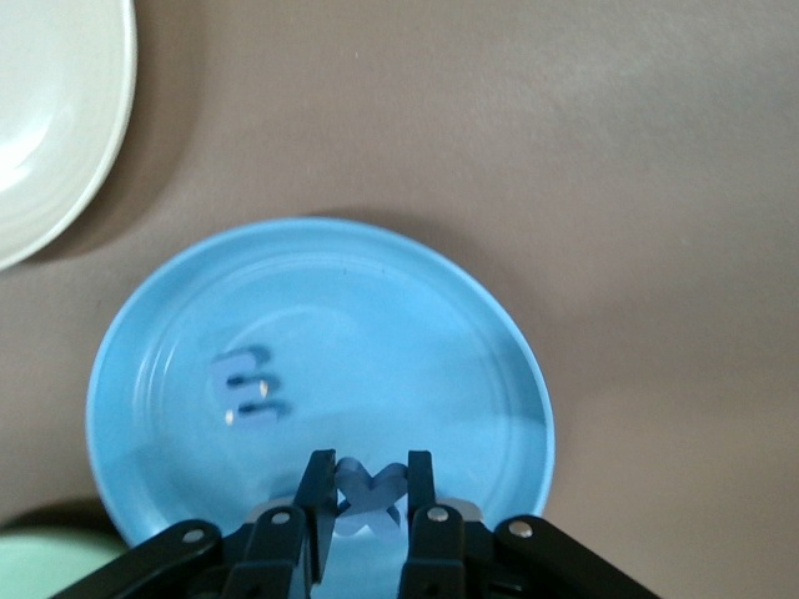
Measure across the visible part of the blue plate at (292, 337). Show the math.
Real size ≈ 18.4 cm
Edges: (90, 387), (536, 365)
Size in pixels = sqrt((536 - 90)^2 + (387 - 365)^2) = 447 px
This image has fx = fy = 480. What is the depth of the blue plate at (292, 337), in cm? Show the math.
Distance from the camera = focal length * real size / size in pixels = 480 * 18.4 / 447 = 19.8 cm
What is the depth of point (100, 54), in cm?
18.2
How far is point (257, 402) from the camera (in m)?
0.22
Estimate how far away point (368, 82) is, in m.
0.19
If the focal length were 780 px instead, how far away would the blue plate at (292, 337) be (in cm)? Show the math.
Distance from the camera = focal length * real size / size in pixels = 780 * 18.4 / 447 = 32.1 cm
